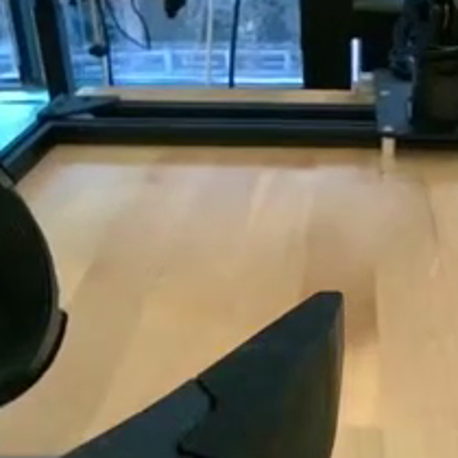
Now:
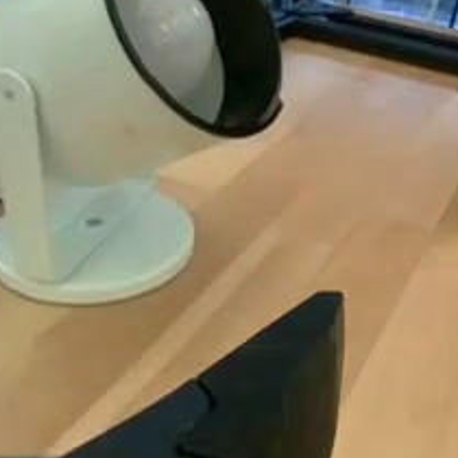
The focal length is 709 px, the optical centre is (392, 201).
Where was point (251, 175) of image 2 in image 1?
hidden
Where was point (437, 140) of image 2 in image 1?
[260, 237]
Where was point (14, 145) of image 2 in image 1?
out of view
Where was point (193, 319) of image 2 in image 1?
out of view
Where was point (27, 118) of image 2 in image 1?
out of view
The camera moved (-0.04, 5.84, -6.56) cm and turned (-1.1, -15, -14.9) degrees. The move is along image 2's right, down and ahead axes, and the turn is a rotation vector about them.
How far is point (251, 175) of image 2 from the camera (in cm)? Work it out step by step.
Match in image 1: hidden, so can't triangulate
Depth ≈ 48.5 cm
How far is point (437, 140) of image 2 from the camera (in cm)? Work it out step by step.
Match in image 1: (260, 237)
Lens distortion: small
Corrected for the turn = (260, 237) rotated by (1.1, 15, 14.9) degrees = (442, 212)
Disparity in y = 212 − 140 = 72 px
Pixels from centre = 212 − 201 = 11 px
Depth = (focal length × move down − pixels from centre × move ahead) ÷ disparity = (709 × 5.84 − 11 × (-6.56)) ÷ 72 = (4140.56 − (-72.16)) ÷ 72 = 4212.72 ÷ 72 = 58.5 cm
